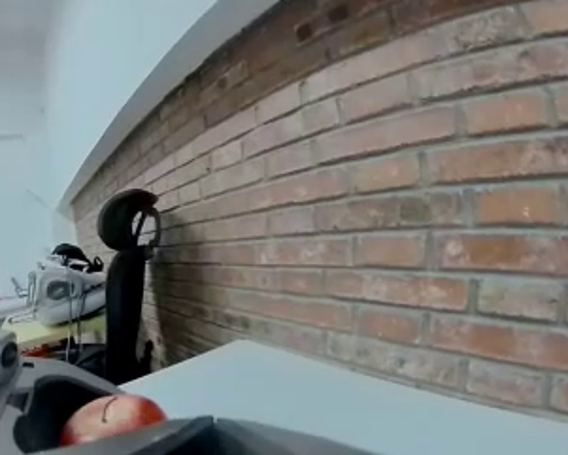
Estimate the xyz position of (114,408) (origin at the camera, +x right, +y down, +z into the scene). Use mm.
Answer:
(-110, 117, 141)

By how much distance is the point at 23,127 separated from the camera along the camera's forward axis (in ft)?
5.569

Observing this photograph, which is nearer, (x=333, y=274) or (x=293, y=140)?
(x=333, y=274)

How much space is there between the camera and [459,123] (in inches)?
14.33

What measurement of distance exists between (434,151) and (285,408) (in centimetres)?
42.5

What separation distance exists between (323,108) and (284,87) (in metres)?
0.104

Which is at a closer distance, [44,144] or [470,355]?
[470,355]

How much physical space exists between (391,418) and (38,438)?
0.408 meters

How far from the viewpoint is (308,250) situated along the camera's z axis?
0.533 metres

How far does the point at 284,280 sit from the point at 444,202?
1.057 feet

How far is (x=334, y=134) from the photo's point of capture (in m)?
0.486

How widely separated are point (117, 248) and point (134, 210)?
5.01 inches

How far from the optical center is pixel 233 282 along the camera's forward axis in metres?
0.676

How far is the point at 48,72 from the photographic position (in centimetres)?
168.1

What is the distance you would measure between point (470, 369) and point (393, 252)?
204 mm

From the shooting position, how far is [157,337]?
990mm

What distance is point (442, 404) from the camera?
13.74 inches

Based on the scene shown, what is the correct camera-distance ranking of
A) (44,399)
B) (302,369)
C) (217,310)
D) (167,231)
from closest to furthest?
1. (44,399)
2. (302,369)
3. (217,310)
4. (167,231)

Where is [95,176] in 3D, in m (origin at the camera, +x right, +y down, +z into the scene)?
(-1.008, -0.316, 1.361)

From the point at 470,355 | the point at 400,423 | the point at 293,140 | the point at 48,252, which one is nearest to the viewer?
the point at 400,423

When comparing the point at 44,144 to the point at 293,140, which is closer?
the point at 293,140

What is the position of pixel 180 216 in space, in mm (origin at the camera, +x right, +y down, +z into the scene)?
(-305, -40, 815)

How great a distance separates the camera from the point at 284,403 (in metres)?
0.389
